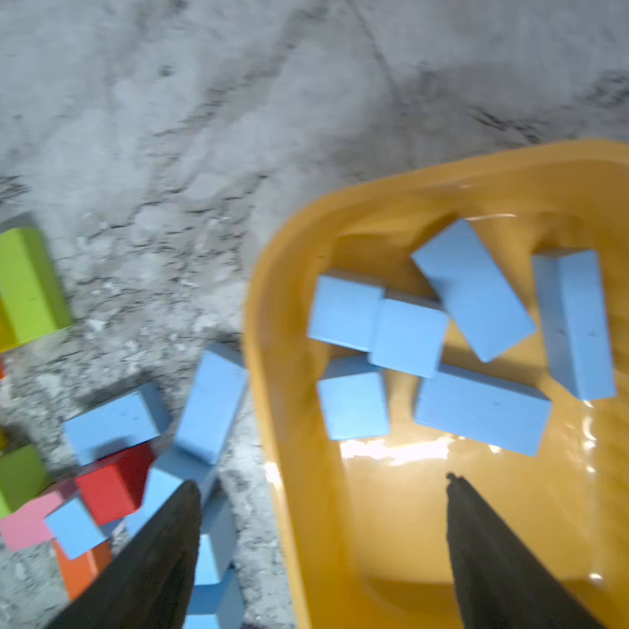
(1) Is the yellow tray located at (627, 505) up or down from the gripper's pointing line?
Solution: down
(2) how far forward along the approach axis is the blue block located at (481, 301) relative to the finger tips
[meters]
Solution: 0.088 m
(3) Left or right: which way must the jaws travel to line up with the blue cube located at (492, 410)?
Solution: right
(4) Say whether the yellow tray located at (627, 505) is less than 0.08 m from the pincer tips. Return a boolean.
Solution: false
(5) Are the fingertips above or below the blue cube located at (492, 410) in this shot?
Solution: below
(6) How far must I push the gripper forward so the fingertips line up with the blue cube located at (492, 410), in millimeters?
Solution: 71 mm
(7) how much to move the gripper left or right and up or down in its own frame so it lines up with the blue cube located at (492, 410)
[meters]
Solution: right 0.080 m, down 0.034 m
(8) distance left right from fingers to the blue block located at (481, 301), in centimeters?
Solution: right 7.2 cm
